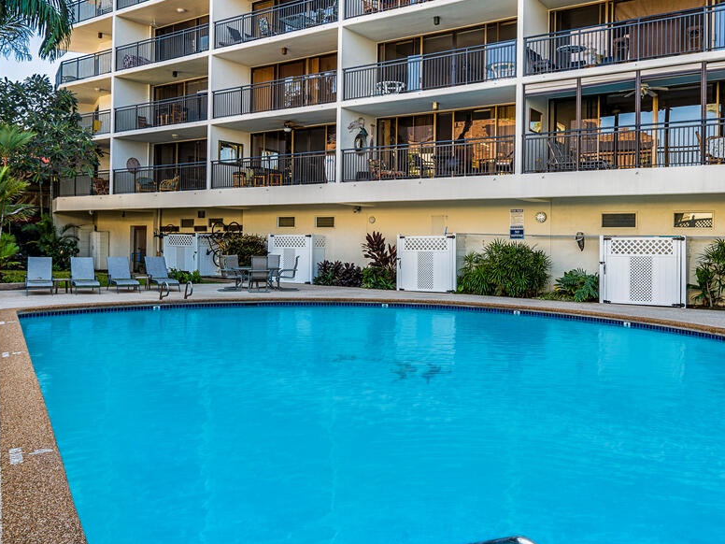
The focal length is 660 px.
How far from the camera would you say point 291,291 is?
17336 mm

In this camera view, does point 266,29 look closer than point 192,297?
No

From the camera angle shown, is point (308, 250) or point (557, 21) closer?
point (557, 21)

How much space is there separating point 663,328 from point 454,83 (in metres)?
8.19

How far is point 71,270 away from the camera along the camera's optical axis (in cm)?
1707

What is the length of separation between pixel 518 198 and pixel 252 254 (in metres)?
8.93

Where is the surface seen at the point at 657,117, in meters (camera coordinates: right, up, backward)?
(6.80, 3.58, -14.72)

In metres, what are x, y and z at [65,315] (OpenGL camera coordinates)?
(-5.87, -0.82, -13.50)

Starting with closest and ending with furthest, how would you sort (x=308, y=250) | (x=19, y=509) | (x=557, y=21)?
(x=19, y=509), (x=557, y=21), (x=308, y=250)

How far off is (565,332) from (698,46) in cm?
710

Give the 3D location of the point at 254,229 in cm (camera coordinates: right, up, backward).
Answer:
(-355, 147, -2209)

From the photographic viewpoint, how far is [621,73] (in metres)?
13.9

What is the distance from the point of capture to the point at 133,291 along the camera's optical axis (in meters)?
17.4

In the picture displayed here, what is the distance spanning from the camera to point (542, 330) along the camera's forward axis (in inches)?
467

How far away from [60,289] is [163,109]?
29.2 feet

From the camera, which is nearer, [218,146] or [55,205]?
[218,146]

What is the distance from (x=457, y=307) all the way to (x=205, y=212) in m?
11.7

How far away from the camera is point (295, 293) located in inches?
659

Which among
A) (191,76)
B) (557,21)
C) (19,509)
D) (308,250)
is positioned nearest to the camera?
(19,509)

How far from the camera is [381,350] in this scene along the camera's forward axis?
10.2 metres

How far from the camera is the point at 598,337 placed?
1099cm

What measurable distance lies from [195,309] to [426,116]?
27.6 feet

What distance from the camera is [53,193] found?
26.3 metres
